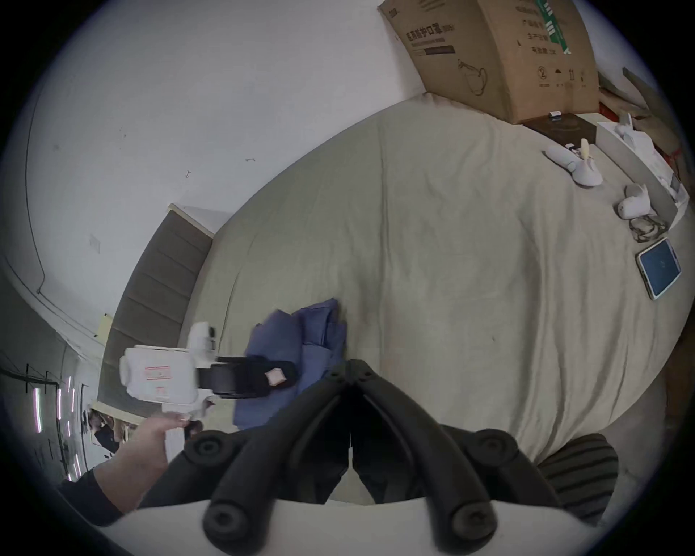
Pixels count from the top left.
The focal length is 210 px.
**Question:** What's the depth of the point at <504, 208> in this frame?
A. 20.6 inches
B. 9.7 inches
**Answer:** B

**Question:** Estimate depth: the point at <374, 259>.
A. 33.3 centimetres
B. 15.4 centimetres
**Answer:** A

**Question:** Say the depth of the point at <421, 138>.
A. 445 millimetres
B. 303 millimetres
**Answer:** A

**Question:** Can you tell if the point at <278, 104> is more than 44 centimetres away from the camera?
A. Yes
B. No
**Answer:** A

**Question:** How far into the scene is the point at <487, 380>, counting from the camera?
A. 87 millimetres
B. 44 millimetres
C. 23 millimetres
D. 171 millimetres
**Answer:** D

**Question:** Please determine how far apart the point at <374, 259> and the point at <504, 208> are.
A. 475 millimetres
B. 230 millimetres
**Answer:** B

